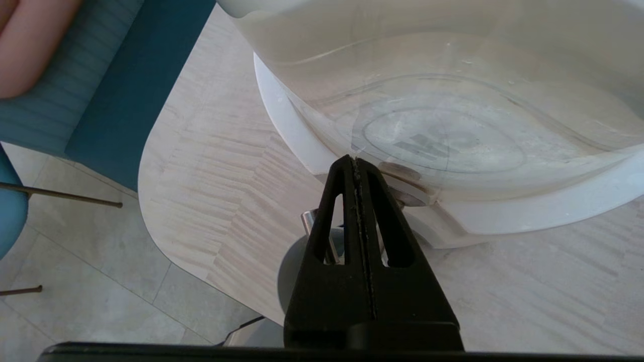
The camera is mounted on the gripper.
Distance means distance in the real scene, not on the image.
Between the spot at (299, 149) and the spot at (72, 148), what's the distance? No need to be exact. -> 1033 mm.
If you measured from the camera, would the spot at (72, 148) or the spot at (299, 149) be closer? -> The spot at (299, 149).
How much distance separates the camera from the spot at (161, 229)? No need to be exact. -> 437 mm.
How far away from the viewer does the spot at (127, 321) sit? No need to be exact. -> 1321 mm.
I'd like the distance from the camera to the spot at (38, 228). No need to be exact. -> 1582 mm.
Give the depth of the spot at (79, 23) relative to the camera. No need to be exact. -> 817 mm.
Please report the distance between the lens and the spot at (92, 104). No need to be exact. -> 918 mm.
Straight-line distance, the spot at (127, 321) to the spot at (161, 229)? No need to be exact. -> 1168 mm.
